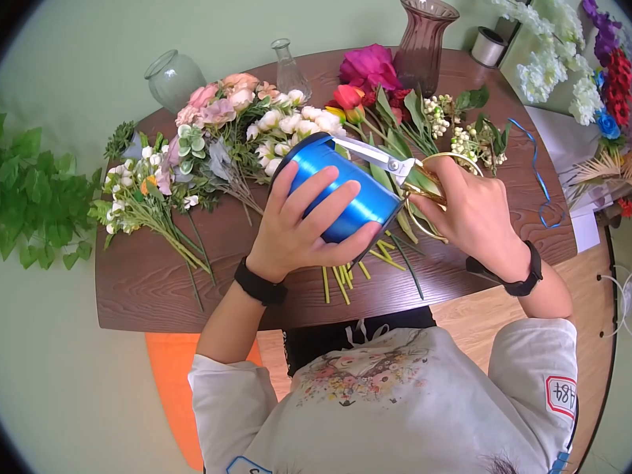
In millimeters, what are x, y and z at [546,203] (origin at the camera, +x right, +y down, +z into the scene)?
(470, -73, 326)

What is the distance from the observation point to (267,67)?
495 mm

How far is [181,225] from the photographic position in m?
0.42

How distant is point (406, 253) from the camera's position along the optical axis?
0.36 m

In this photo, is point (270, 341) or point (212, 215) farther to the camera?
point (270, 341)

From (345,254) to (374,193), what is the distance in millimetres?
65

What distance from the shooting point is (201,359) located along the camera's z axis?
0.26 meters

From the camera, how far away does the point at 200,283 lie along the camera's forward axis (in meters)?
0.40

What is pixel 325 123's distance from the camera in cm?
33.7

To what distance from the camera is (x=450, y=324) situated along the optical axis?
98.4cm

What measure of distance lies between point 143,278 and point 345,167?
474 millimetres

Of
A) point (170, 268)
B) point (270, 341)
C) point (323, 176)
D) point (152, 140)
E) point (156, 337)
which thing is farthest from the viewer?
point (270, 341)

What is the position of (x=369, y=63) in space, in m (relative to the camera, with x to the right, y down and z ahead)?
(0.094, -0.324, 0.362)

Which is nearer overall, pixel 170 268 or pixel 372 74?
pixel 372 74

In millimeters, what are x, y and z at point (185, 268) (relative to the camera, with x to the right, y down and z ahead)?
(-244, 58, 405)

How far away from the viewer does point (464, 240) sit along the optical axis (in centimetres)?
18.4

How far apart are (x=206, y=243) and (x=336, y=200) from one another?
0.33 m

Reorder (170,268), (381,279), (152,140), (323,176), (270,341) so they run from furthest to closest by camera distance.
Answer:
(270,341) → (152,140) → (170,268) → (381,279) → (323,176)

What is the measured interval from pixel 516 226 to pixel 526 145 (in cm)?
21.0

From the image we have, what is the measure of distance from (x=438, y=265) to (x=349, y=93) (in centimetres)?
31.5

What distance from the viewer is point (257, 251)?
0.812ft

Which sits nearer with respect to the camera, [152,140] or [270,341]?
[152,140]

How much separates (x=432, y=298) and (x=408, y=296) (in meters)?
0.04
